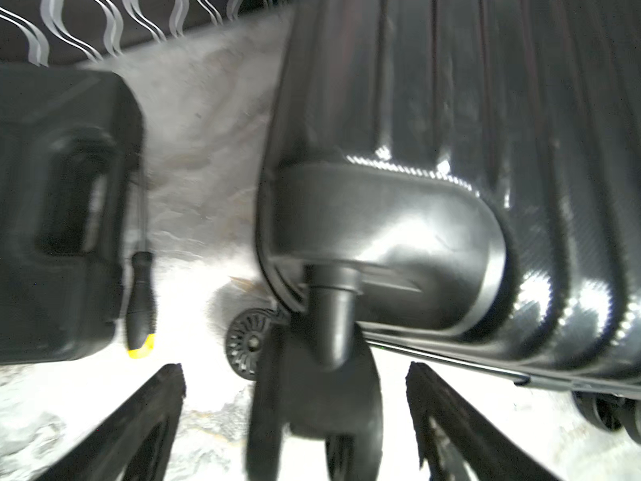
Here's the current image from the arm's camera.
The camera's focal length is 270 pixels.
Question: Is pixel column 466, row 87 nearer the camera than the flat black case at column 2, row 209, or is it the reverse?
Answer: pixel column 466, row 87

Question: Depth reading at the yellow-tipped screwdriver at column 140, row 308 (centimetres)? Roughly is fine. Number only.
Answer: 23

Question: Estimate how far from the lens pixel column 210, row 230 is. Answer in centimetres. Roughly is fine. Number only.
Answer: 27

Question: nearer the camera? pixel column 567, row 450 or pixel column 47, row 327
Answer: pixel column 47, row 327

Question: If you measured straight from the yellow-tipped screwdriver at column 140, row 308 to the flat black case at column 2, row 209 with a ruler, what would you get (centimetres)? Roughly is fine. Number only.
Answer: 12

